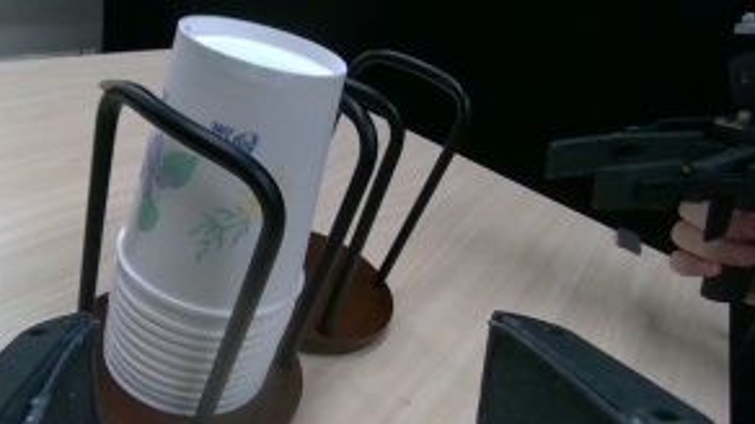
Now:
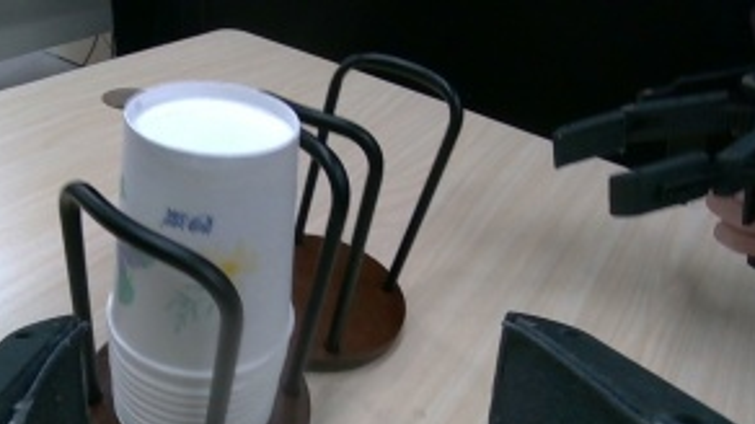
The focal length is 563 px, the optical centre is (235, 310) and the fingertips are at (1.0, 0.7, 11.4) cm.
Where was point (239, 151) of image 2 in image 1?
[294, 71]
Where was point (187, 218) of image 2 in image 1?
[232, 133]
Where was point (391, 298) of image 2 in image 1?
[381, 294]
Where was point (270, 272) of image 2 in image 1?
[301, 208]
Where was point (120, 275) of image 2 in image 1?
[143, 200]
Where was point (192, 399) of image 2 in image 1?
[202, 341]
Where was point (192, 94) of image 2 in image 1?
[238, 33]
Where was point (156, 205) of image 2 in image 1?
[202, 117]
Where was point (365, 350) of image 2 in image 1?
[355, 337]
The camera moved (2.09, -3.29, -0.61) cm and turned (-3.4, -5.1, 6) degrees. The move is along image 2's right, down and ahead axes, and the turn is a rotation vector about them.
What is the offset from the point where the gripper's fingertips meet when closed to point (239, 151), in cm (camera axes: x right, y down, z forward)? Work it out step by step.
In image 1: (294, 71)
Lens distortion: small
With the camera's turn undone = (294, 71) rotated by (3.4, 5.1, -6) degrees = (319, 20)
Parallax in y = 20 − 151 = -131 px
Pixels from centre = 20 − 310 = -290 px
Depth = (focal length × move down − pixels from centre × move ahead) ÷ parallax = (563 × (-3.29) − (-290) × (-0.61)) ÷ (-131) = (-1852.27 − 176.9) ÷ (-131) = -2029.17 ÷ (-131) = 15.5 cm
Right of the camera = (x − centre x) × depth ÷ focal length = (239 − 235) × 15.5 ÷ 563 = 0.1 cm
Down from the camera = (y − centre y) × depth ÷ focal length = (151 − 310) × 15.5 ÷ 563 = -4.4 cm
From the fingertips = (right, down, depth) − fingertips = (0.1, -4.4, 15.5) − (1.0, 0.7, 11.4) = (-0.9, -5.1, 4.1) cm
Between the fingers? no
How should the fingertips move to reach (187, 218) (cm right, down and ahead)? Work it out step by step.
In image 1: (232, 133)
Lens distortion: small
With the camera's turn undone = (232, 133) rotated by (3.4, 5.1, -6) degrees = (262, 94)
Parallax in y = 94 − 218 = -124 px
Pixels from centre = 94 − 310 = -216 px
Depth = (focal length × move down − pixels from centre × move ahead) ÷ parallax = (563 × (-3.29) − (-216) × (-0.61)) ÷ (-124) = (-1852.27 − 131.76) ÷ (-124) = -1984.03 ÷ (-124) = 16.0 cm
Right of the camera = (x − centre x) × depth ÷ focal length = (187 − 235) × 16.0 ÷ 563 = -1.4 cm
Down from the camera = (y − centre y) × depth ÷ focal length = (218 − 310) × 16.0 ÷ 563 = -2.6 cm
From the fingertips = (right, down, depth) − fingertips = (-1.4, -2.6, 16.0) − (1.0, 0.7, 11.4) = (-2.4, -3.3, 4.6) cm
Between the fingers? no
